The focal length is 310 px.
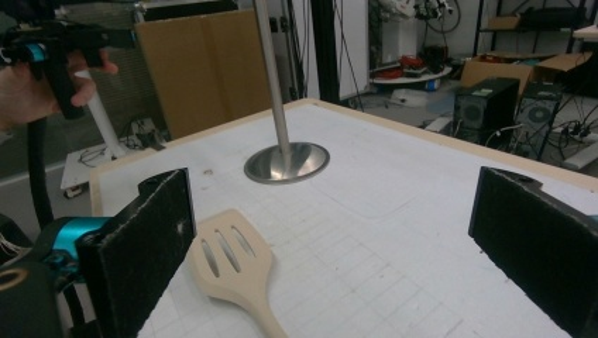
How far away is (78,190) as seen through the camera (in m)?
1.928

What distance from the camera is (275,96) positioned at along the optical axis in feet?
1.551

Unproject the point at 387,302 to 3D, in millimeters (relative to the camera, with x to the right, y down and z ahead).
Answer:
(77, 117, 267)

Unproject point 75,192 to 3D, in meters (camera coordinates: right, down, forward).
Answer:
(-1.406, 0.150, 1.917)

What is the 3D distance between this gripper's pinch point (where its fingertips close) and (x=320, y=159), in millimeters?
403

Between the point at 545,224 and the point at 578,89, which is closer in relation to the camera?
the point at 545,224

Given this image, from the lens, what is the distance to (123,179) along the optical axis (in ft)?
1.838

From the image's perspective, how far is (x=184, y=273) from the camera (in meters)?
0.329

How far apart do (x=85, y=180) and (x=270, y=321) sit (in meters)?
2.115

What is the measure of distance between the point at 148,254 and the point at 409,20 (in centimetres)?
360.2

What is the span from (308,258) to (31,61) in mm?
353

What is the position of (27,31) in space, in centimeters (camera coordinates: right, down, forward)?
(-30.0, -15.2, 33.8)

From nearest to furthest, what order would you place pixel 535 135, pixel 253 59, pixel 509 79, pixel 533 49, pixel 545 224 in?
pixel 545 224 → pixel 535 135 → pixel 509 79 → pixel 253 59 → pixel 533 49

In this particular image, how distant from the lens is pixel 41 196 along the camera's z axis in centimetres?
45.8

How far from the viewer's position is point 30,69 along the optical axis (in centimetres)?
32.8

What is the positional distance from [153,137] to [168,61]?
2.330ft

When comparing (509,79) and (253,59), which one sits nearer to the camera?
(509,79)

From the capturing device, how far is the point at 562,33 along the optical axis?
2.608 meters

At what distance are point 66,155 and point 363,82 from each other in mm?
2634

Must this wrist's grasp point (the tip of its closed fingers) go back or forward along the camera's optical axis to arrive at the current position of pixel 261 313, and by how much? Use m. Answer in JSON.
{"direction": "forward", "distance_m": 0.159}

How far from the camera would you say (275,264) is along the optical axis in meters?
0.324

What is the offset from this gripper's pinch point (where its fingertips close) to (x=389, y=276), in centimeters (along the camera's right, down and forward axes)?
(7.8, 9.6, 17.8)

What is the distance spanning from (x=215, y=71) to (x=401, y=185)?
1.803 metres

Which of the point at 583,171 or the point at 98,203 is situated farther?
the point at 583,171

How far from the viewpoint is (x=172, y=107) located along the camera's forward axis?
6.351 feet

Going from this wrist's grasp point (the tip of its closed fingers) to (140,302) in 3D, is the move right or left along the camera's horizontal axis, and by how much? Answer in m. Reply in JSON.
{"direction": "left", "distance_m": 0.044}

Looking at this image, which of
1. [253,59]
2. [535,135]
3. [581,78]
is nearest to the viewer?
[535,135]
